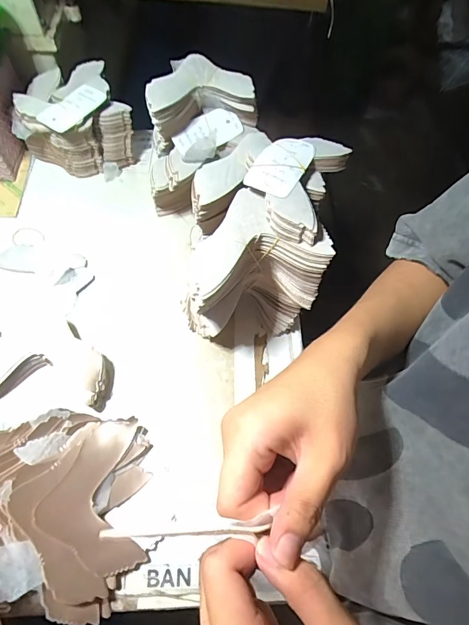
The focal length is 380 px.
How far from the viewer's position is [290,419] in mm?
220

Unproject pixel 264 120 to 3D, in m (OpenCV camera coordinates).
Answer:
(0.174, -1.110, 2.175)

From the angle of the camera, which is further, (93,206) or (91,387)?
(93,206)

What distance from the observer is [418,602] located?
23.9cm

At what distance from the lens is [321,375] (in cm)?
23.9

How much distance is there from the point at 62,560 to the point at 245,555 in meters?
0.268

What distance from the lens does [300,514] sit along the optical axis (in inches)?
7.77

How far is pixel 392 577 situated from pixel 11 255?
0.607m

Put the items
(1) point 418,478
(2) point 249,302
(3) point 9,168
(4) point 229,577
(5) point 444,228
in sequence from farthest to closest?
(3) point 9,168 → (2) point 249,302 → (5) point 444,228 → (1) point 418,478 → (4) point 229,577

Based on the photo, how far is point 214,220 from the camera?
1.432 feet

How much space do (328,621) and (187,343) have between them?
0.382 meters

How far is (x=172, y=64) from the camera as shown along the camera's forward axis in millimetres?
514

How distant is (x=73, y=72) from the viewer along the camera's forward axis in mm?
639

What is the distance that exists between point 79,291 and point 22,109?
0.286 meters

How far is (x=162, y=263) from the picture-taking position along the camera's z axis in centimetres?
59.7

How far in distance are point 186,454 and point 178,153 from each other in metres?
0.400

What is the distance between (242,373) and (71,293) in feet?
0.884

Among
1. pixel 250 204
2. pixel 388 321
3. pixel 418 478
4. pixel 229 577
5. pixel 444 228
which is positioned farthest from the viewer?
pixel 250 204

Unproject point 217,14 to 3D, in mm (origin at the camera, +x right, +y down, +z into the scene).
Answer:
(-33, -585, 736)

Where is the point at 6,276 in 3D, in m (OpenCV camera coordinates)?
(-0.336, -0.053, 0.552)

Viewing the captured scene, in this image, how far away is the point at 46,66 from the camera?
0.636 meters

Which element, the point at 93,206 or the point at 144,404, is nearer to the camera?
the point at 144,404

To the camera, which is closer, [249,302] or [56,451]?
[56,451]
